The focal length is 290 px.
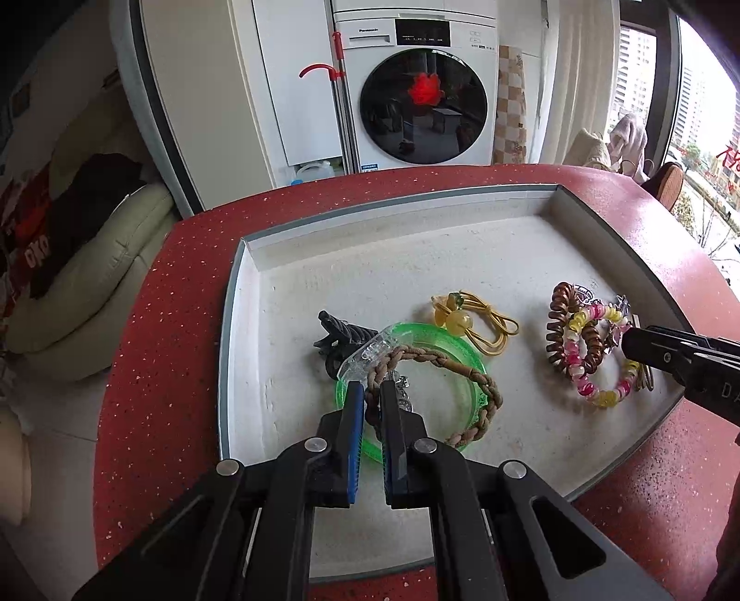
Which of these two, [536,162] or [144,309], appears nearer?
[144,309]

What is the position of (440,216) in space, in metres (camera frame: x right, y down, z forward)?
(0.055, -0.081, 0.217)

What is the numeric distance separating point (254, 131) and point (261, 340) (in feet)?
2.413

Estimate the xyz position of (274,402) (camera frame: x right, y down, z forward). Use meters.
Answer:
(-0.055, 0.048, 0.147)

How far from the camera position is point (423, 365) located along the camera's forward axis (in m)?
0.151

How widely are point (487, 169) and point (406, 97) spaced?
2.584ft

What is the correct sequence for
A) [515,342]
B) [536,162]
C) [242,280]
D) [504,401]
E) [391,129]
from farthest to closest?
[536,162], [391,129], [242,280], [515,342], [504,401]

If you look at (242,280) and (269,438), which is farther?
(242,280)

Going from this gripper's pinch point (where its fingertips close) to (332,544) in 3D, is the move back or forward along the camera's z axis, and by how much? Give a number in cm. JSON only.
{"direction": "back", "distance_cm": 3.1}

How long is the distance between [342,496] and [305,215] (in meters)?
0.262

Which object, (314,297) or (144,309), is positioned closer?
(314,297)

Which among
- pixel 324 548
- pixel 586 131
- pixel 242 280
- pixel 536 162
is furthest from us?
pixel 536 162

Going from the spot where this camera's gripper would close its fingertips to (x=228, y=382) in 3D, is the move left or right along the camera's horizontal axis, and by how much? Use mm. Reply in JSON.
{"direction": "left", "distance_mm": 71}

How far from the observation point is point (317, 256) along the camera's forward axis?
21.7 cm

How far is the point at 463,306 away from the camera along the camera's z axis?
0.170 meters

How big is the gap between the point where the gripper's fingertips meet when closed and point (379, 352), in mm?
20

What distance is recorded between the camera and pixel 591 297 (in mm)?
159

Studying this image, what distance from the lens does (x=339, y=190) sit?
0.292 meters

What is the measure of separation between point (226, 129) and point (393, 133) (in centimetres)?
61.4

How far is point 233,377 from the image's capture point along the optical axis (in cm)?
13.1

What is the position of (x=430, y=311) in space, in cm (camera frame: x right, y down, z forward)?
(3.6, -0.3, 17.5)

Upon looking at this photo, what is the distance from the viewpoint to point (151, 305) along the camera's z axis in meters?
0.216

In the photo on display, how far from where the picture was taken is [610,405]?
114 mm

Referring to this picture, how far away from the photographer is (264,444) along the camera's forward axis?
0.434ft

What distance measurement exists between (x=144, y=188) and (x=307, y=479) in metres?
1.057

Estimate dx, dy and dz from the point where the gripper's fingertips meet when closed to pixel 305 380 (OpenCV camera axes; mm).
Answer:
(-38, 1, 24)

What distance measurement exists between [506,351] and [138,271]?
2.689 ft
